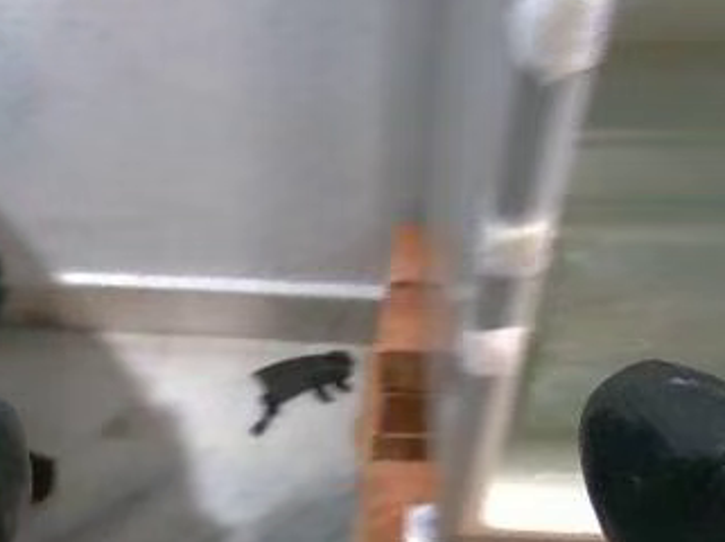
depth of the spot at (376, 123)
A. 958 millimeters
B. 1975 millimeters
A
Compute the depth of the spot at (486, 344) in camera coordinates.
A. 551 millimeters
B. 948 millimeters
A
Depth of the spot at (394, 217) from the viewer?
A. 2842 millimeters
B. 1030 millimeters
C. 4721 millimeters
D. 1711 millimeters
B
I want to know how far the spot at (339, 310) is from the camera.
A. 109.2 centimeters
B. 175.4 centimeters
A
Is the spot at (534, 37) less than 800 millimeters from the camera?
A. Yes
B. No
A
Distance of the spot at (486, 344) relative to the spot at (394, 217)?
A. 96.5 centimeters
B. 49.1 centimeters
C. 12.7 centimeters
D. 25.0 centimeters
B
